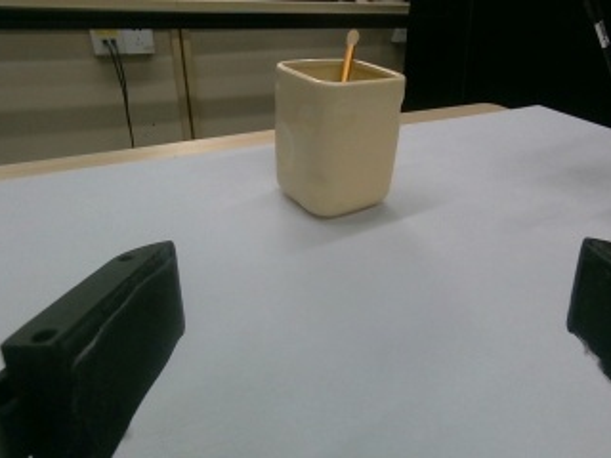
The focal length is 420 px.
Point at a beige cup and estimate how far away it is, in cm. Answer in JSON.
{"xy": [335, 117], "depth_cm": 28.9}
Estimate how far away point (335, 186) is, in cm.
31.9
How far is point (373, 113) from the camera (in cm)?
30.5
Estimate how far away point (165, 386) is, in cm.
19.8
